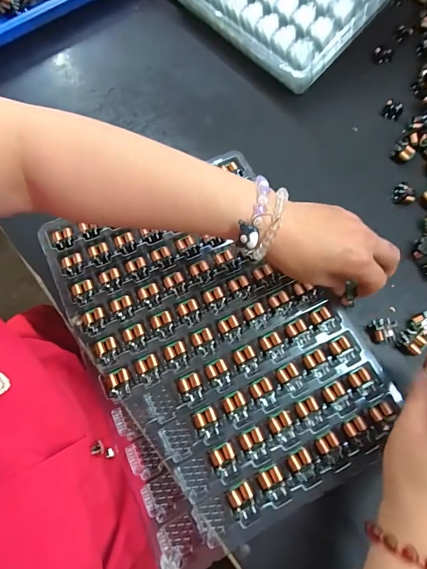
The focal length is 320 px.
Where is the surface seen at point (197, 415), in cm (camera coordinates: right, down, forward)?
(-1.4, 11.4, 28.0)

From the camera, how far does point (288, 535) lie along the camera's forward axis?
0.271 m

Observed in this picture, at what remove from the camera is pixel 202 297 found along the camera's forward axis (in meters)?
0.318

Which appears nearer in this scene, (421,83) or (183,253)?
(183,253)

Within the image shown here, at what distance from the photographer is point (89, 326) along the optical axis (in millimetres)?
303

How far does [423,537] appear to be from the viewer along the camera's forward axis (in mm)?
189

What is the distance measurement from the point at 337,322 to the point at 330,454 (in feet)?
0.378

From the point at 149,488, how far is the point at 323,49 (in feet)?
1.611

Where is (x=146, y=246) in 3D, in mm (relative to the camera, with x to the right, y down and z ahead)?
(-69, -39, 333)

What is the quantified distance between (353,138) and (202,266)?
0.264 metres

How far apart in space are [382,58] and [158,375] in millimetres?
498

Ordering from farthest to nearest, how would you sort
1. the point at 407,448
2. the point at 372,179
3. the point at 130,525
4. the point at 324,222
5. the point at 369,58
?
1. the point at 369,58
2. the point at 372,179
3. the point at 130,525
4. the point at 324,222
5. the point at 407,448

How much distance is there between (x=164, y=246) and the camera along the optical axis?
1.102 ft

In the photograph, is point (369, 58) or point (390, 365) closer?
point (390, 365)

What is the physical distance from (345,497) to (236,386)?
130mm

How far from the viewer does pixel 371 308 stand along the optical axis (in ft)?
1.081

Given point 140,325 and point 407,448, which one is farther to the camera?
point 140,325

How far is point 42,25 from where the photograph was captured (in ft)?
1.489

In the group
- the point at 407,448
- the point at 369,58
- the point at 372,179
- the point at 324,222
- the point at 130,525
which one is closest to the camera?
the point at 407,448

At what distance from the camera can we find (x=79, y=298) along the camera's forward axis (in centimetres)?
31.3

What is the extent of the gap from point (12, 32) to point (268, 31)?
1.132ft

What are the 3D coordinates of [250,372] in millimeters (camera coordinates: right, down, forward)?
(33, 80, 292)

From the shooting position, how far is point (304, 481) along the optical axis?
0.262 m
